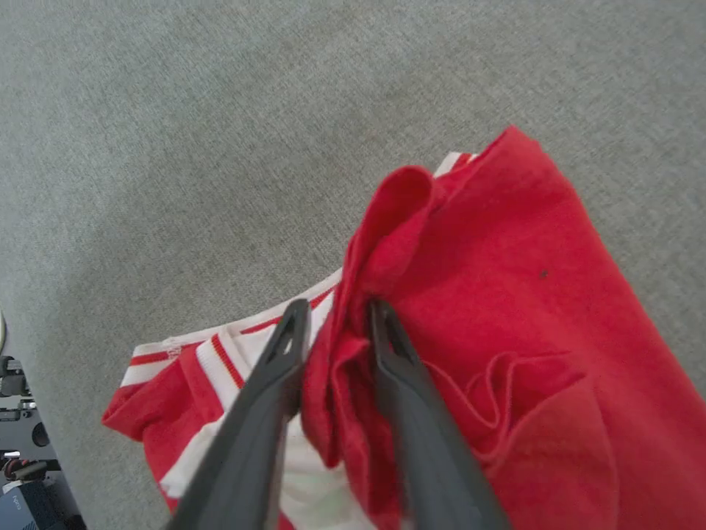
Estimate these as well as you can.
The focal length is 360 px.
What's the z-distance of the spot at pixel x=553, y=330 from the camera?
12.4 cm
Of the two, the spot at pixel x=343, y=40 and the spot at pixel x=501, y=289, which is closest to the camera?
The spot at pixel x=501, y=289
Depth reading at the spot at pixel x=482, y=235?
12.8 cm
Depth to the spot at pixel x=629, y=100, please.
14.4 cm
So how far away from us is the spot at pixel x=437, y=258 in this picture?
12.5 cm
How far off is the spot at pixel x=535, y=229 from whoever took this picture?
13.1 cm
